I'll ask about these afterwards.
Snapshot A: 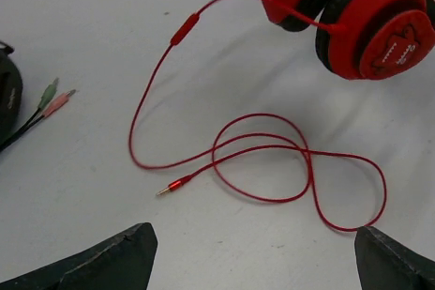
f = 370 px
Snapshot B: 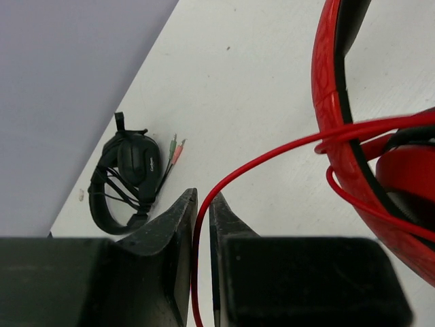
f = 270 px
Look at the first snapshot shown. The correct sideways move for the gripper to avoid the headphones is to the left.
